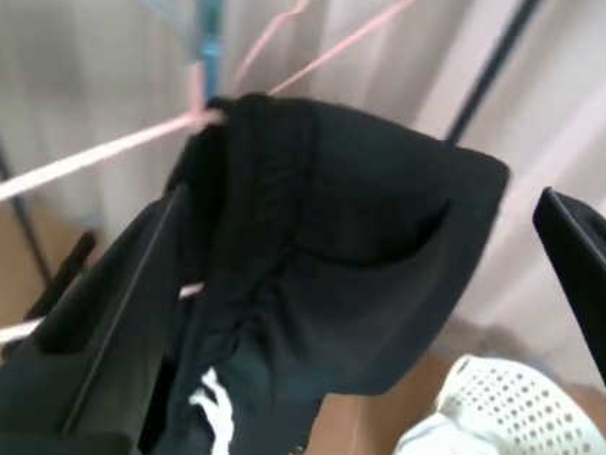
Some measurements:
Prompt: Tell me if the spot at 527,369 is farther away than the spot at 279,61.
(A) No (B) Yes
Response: (B) Yes

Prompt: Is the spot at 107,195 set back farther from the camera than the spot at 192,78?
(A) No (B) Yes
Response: (B) Yes

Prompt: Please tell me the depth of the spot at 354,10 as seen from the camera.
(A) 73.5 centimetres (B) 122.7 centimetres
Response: (A) 73.5 centimetres

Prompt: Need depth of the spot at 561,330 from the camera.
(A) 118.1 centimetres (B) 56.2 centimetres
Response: (A) 118.1 centimetres

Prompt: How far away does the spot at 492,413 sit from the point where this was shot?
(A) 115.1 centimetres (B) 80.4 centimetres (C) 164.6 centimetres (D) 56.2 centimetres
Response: (A) 115.1 centimetres

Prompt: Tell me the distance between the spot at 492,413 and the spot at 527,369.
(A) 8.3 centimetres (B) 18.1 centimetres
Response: (B) 18.1 centimetres

